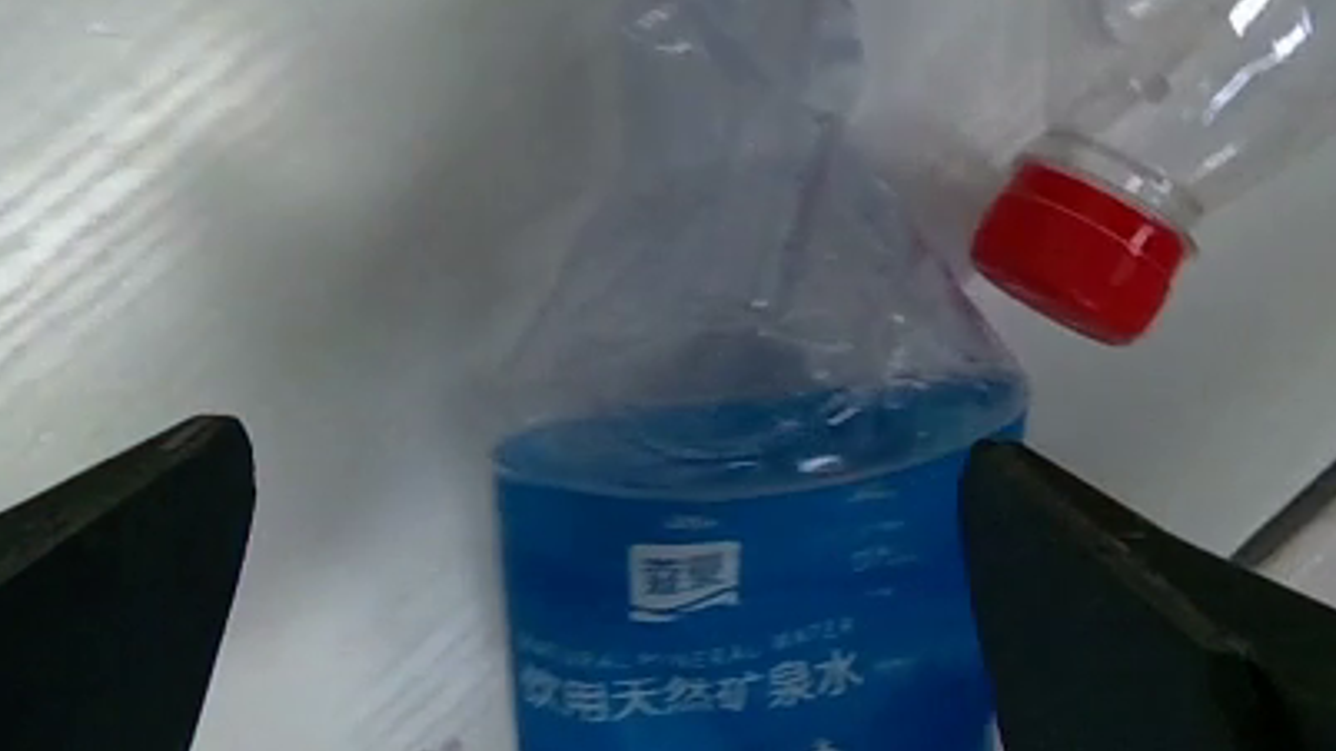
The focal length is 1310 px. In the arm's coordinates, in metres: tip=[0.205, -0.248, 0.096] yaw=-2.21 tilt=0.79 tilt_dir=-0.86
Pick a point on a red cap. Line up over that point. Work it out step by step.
Red cap: at (1068, 247)
Spot straight below the gripper: (518, 354)
Gap right in the picture: about 0.083 m
Gap up in the picture: about 0.021 m
Picture right, in the arm's axes = (cos(yaw), sin(yaw)) = (cos(-2.21), sin(-2.21)) = (-0.597, -0.803)
Picture up, in the arm's axes = (-sin(yaw), cos(yaw)) = (0.803, -0.597)
Move = gap right * picture right + gap up * picture up = 0.083 * (-0.597, -0.803) + 0.021 * (0.803, -0.597) = (-0.033, -0.079) m
Goal = tip + move = (0.205, -0.248) + (-0.033, -0.079) = (0.172, -0.327) m
Length of the move = sqrt((-0.033)^2 + (-0.079)^2) = 0.086 m
Lined up already (within 0.02 m)? 0.086 >= 0.02, so no
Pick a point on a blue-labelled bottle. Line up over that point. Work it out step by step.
Blue-labelled bottle: at (759, 380)
Spot straight below the gripper: (518, 354)
Gap right in the picture: about 0.031 m
Gap up in the picture: about 0.002 m
Picture right, in the arm's axes = (cos(yaw), sin(yaw)) = (cos(-2.21), sin(-2.21)) = (-0.597, -0.803)
Picture up, in the arm's axes = (-sin(yaw), cos(yaw)) = (0.803, -0.597)
Move = gap right * picture right + gap up * picture up = 0.031 * (-0.597, -0.803) + 0.002 * (0.803, -0.597) = (-0.017, -0.026) m
Goal = tip + move = (0.205, -0.248) + (-0.017, -0.026) = (0.188, -0.274) m
Length of the move = sqrt((-0.017)^2 + (-0.026)^2) = 0.031 m
Lined up already (within 0.02 m)? 0.031 >= 0.02, so no
